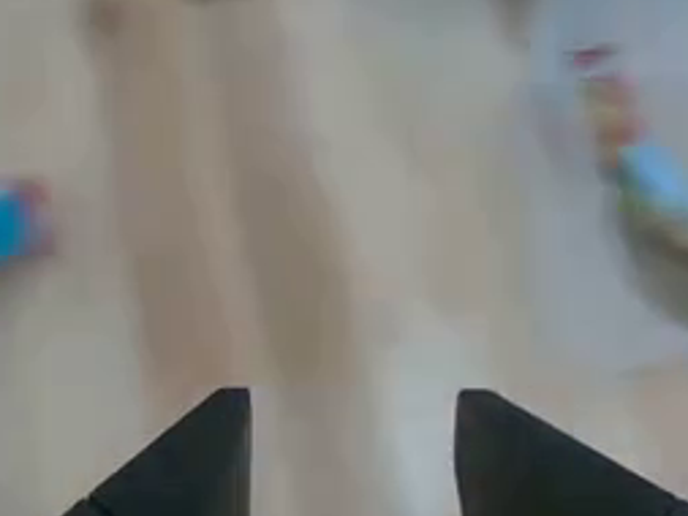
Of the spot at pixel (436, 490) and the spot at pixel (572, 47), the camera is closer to the spot at pixel (436, 490).
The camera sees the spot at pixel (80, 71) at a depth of 366 millimeters.
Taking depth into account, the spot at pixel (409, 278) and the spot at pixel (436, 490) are 81 millimeters apart.
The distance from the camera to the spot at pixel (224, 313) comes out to 335 millimeters.
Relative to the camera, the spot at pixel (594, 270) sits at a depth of 357 millimeters.
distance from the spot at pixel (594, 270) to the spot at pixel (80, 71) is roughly 225 millimeters
